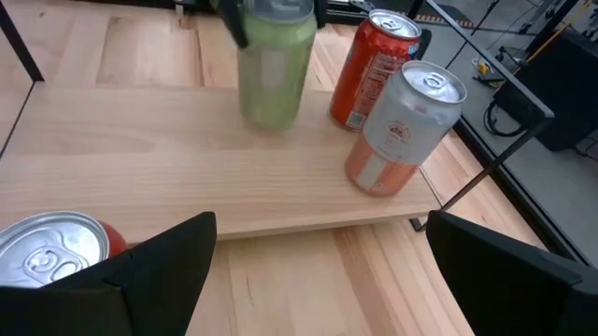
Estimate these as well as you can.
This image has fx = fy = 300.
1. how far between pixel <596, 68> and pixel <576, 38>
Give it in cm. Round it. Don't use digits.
twenty-three centimetres
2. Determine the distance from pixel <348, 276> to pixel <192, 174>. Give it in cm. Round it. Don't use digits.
eighteen centimetres
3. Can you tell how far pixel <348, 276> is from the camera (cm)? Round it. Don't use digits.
thirty centimetres
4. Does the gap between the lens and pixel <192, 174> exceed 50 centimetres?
no
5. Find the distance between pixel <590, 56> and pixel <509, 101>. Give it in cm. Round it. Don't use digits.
forty-six centimetres
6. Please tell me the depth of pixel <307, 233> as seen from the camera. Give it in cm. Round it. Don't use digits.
thirty-two centimetres
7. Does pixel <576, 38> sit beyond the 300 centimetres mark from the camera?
no
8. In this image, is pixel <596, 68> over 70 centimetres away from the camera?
yes
